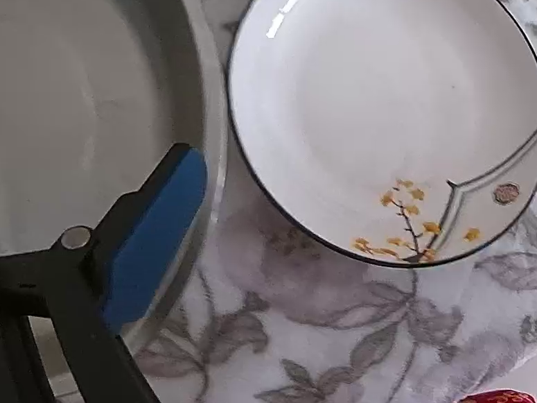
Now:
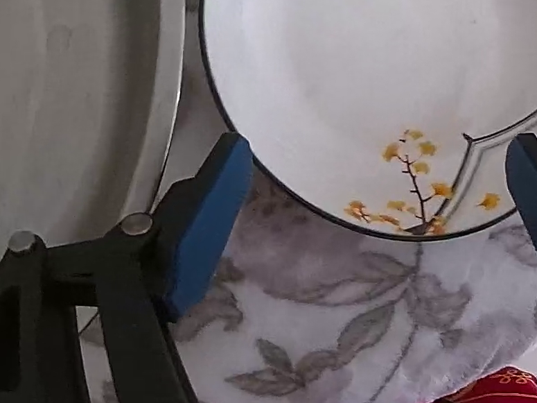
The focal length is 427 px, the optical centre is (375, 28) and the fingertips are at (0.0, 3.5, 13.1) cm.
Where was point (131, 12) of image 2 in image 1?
[173, 92]
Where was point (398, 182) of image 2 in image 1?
[394, 223]
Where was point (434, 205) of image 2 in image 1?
[425, 240]
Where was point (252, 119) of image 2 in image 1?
[275, 176]
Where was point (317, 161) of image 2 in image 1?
[328, 208]
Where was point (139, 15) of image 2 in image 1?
[181, 95]
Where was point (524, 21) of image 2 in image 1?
[495, 84]
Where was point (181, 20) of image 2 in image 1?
[221, 101]
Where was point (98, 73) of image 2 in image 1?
[146, 142]
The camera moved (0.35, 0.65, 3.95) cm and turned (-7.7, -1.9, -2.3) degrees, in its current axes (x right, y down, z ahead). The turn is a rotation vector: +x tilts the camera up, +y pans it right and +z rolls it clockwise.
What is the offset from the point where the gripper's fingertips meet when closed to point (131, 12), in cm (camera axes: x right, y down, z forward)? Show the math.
In image 1: (173, 92)
Lens distortion: too large to triangulate
Depth by eye ≈ 13.1 cm
Right of the camera ≈ -8.5 cm
Down from the camera ≈ -0.6 cm
From the fingertips = (right, down, depth) - fingertips = (-8.5, -0.6, 13.1) - (0.0, 3.5, 13.1) = (-8.5, -4.1, 0.0) cm
If I closed now, would that point be between the fingertips? no
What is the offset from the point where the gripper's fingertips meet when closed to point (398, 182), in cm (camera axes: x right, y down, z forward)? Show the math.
In image 1: (394, 223)
Lens distortion: too large to triangulate
Depth by eye ≈ 16.9 cm
Right of the camera ≈ 1.0 cm
Down from the camera ≈ 6.4 cm
From the fingertips = (right, down, depth) - fingertips = (1.0, 6.4, 16.9) - (0.0, 3.5, 13.1) = (1.0, 2.9, 3.8) cm
If I closed now, would that point be between the fingertips? no
